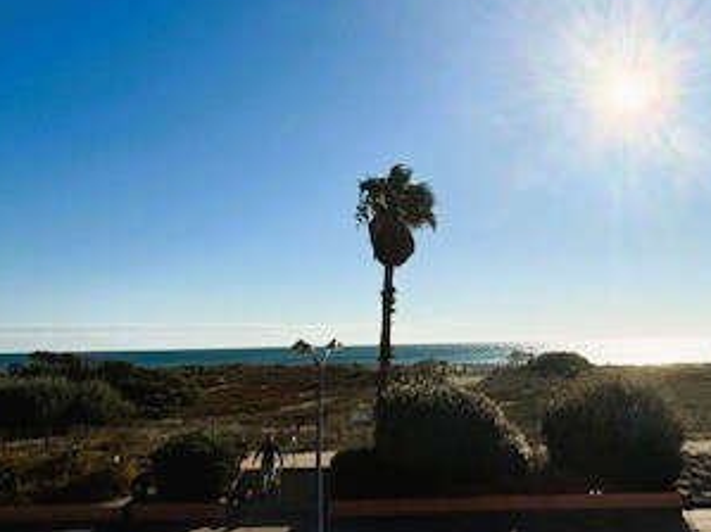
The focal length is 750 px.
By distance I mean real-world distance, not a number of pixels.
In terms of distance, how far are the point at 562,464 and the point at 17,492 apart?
1478 cm

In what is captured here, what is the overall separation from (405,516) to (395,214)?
12309 mm

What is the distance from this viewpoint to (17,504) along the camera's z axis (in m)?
21.2

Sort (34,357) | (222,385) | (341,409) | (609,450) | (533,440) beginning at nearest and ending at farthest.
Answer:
(609,450) → (533,440) → (341,409) → (34,357) → (222,385)

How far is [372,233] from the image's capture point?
2823 centimetres

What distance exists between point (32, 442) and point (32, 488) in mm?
10687

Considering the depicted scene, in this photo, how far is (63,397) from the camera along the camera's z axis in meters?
42.0

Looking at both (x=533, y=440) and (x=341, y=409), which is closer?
(x=533, y=440)

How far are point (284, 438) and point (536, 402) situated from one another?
14621mm

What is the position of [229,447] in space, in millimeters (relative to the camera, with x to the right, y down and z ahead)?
(-3264, 4948, 21034)

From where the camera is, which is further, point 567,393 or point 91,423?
point 91,423

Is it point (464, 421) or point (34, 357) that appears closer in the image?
point (464, 421)

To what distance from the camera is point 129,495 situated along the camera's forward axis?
2202 cm

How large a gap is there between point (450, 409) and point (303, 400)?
100 feet

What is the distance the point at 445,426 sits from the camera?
19.3 meters

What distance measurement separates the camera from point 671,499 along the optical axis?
18.2m

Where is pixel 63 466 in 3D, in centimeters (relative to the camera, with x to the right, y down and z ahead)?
(-826, 585, 2327)

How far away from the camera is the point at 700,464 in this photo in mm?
20480

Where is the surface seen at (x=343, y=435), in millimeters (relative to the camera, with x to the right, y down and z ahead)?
(-304, 6529, 29023)

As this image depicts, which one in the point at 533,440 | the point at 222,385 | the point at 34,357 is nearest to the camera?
the point at 533,440

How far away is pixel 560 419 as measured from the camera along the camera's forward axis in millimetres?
19930

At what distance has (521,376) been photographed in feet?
170

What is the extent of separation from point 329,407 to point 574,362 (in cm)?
2209
